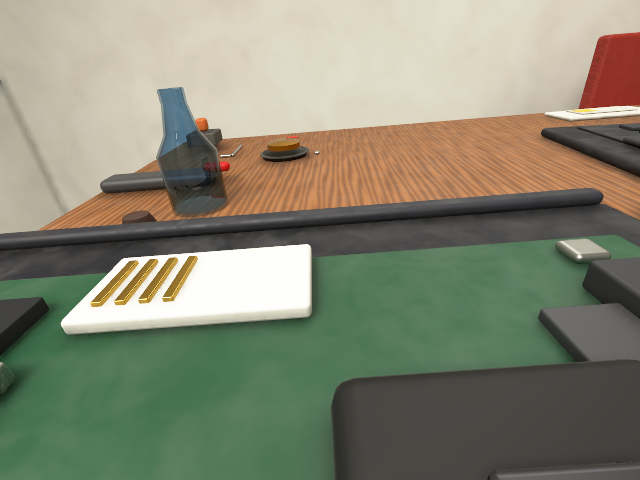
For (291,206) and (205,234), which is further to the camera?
(291,206)

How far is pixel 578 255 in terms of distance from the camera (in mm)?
263

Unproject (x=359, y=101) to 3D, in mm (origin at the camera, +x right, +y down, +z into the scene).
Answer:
(247, -867, 2030)

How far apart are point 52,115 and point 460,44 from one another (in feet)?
8.287

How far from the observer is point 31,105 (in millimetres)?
1999

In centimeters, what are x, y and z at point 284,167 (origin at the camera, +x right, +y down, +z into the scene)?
(-7.9, -16.1, 72.2)

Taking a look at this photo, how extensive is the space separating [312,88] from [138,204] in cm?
167.9

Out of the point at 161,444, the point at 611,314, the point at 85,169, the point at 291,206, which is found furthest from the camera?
the point at 85,169

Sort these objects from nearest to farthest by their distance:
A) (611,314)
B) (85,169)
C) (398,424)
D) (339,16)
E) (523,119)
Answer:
(398,424)
(611,314)
(523,119)
(339,16)
(85,169)

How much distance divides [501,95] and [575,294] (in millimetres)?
2243

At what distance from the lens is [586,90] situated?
1664 millimetres

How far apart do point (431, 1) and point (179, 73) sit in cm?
149.9

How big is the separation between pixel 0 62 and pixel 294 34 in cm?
172.1

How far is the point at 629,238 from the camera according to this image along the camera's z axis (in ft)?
1.042

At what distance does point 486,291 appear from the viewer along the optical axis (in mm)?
245

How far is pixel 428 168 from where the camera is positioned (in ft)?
2.090

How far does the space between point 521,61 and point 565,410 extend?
2410 millimetres

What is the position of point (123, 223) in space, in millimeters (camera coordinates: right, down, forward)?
(-250, -21, 412)

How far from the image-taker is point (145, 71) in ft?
6.319

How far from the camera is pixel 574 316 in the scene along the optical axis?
0.664 feet

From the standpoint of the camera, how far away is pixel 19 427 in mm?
175

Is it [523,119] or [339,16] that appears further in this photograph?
[339,16]

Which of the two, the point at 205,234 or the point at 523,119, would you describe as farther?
the point at 523,119
